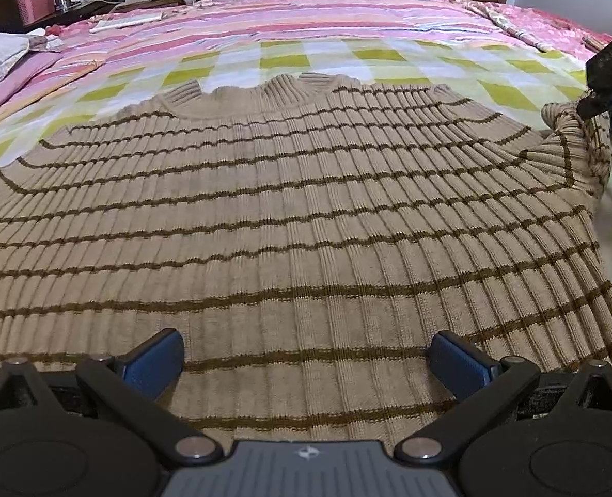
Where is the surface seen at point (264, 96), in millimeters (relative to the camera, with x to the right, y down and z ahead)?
(-35, -129, 310)

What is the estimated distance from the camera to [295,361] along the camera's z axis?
0.468 ft

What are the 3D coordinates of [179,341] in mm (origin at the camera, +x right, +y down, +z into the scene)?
(-48, 35, 137)

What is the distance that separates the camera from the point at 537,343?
140mm

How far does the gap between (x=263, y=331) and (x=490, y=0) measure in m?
3.27

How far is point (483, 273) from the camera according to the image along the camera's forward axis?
0.17 m

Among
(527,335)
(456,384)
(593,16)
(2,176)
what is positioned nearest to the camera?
(456,384)

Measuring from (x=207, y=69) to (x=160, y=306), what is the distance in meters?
0.35

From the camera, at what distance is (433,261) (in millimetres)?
171

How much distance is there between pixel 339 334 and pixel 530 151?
0.18m

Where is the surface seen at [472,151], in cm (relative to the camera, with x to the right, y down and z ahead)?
(10.9, -6.3, 23.1)

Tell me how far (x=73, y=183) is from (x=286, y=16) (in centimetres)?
61.2

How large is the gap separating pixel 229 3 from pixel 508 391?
115.6 centimetres

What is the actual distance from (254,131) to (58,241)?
15.2 cm

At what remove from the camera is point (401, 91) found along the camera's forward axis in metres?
0.30

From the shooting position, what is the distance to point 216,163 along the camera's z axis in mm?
237

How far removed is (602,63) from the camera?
17.4cm

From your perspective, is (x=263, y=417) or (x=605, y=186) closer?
(x=263, y=417)

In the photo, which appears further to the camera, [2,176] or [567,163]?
[2,176]

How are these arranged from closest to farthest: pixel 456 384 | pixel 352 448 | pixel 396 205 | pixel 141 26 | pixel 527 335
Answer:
1. pixel 352 448
2. pixel 456 384
3. pixel 527 335
4. pixel 396 205
5. pixel 141 26

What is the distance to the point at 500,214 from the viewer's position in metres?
0.19

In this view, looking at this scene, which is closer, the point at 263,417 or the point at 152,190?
the point at 263,417

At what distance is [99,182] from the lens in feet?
0.76
